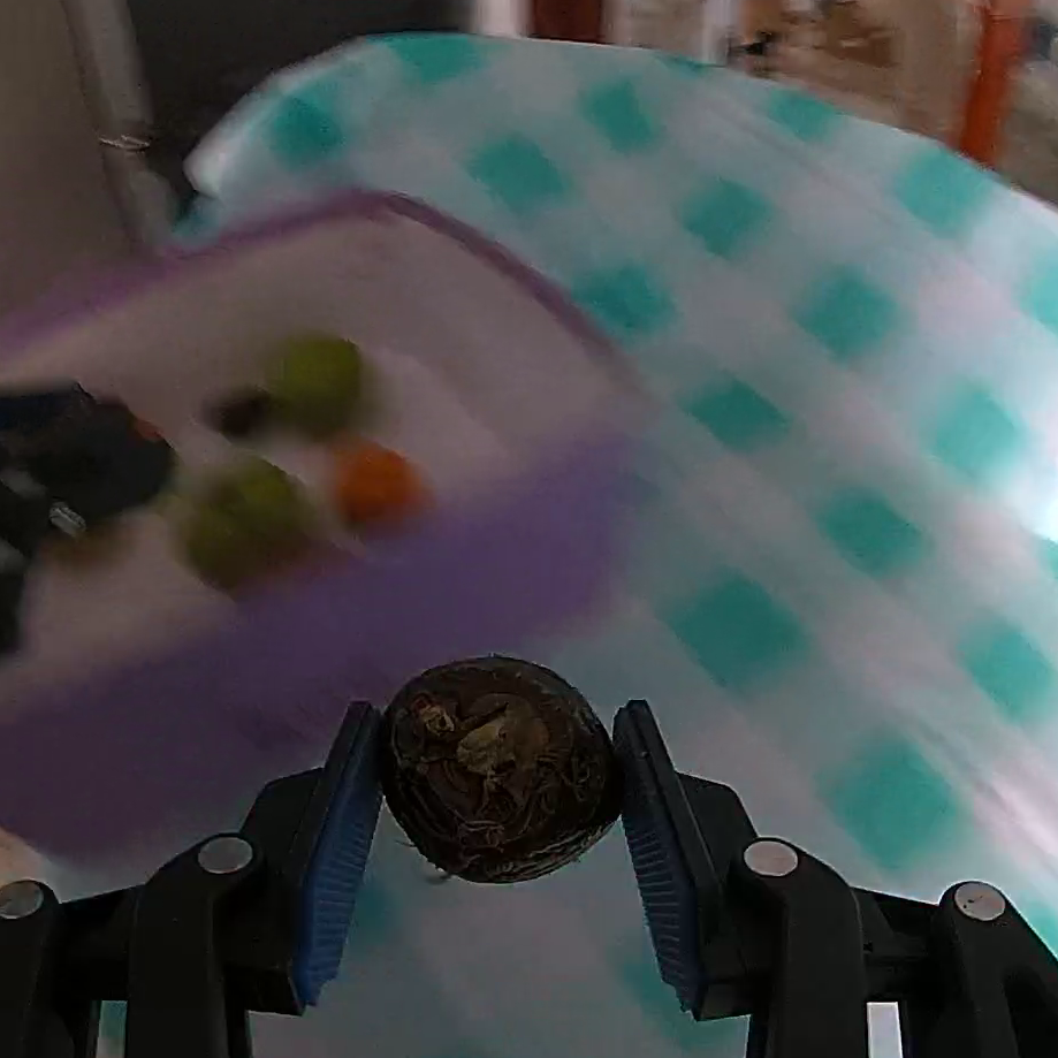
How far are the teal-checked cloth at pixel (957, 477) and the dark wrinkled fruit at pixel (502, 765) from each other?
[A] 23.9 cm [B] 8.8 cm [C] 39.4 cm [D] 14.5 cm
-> C
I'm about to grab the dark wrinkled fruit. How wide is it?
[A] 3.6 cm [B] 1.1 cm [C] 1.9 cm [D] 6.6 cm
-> A
